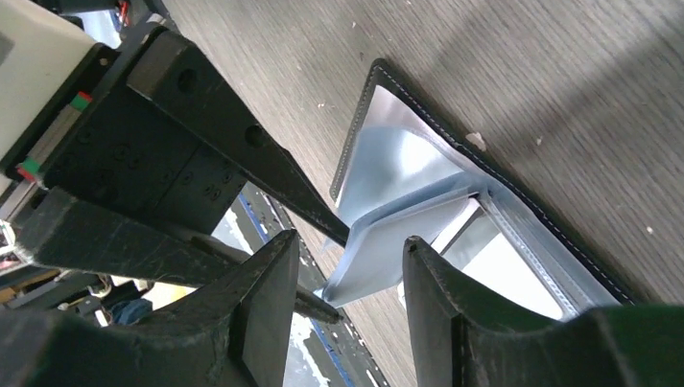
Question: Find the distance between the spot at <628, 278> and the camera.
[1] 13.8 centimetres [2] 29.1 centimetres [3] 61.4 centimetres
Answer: [1]

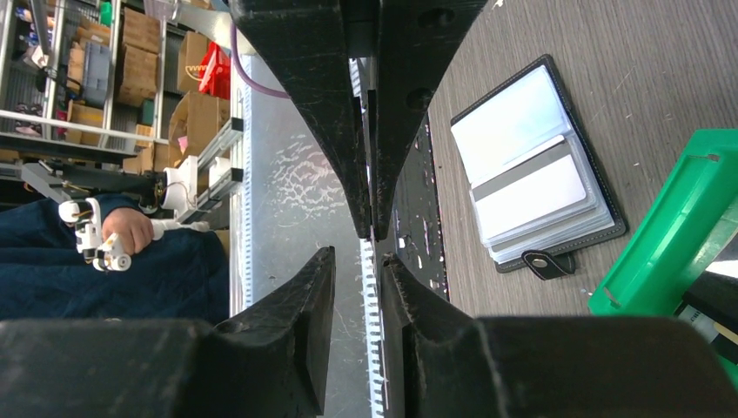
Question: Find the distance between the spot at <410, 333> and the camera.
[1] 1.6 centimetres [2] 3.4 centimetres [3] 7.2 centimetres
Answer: [3]

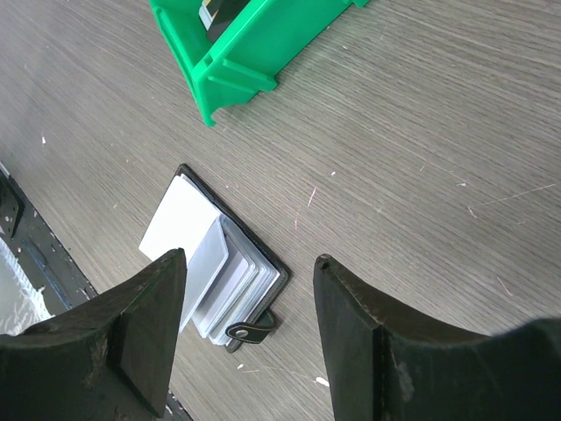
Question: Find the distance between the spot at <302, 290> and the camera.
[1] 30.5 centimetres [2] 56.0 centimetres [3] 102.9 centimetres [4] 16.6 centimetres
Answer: [1]

